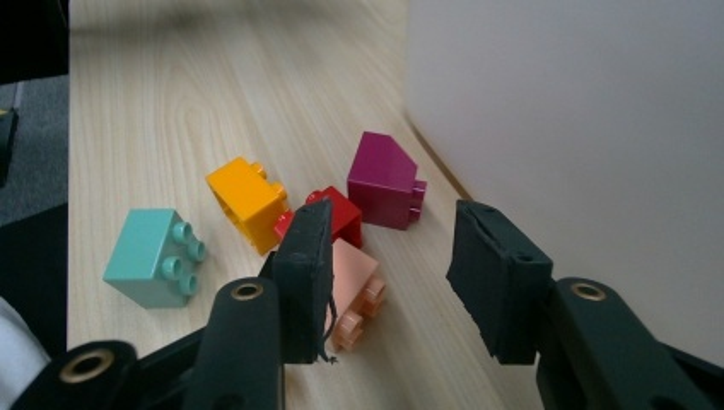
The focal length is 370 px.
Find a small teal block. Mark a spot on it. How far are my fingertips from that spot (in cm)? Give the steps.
Where the fingertips would meet: pixel (390, 226), depth ≈ 11.2 cm
Small teal block: pixel (159, 251), depth ≈ 14.2 cm
Ahead = object depth - fingertip depth = 14.2 - 11.2 = 3.0 cm
Right of the fingertips ≈ -8.6 cm
Down from the fingertips ≈ 1.2 cm
Total distance = √(ahead² + right² + down²) = √(3.0² + (-8.6)² + 1.2²) = 9.2 cm
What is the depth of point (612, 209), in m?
0.106
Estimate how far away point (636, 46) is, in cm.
8.1
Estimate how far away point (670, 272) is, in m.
0.098
